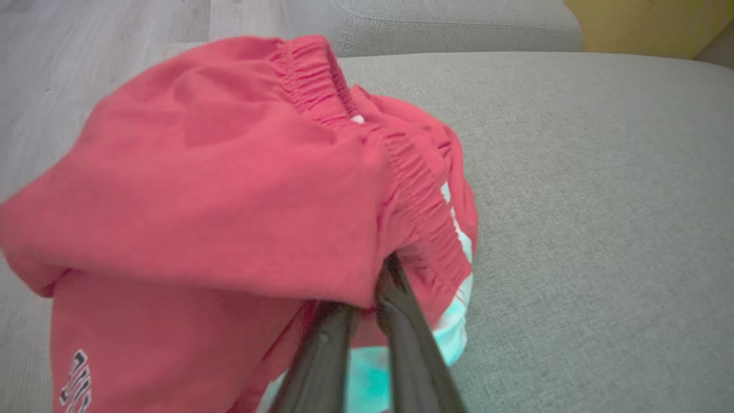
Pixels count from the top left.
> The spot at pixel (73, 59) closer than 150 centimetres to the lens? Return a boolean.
True
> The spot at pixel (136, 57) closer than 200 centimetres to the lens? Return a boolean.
True
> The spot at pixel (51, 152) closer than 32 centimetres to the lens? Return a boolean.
False
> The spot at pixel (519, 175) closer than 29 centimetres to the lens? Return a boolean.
True
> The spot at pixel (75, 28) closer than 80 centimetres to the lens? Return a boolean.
False
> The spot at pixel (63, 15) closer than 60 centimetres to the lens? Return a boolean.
False
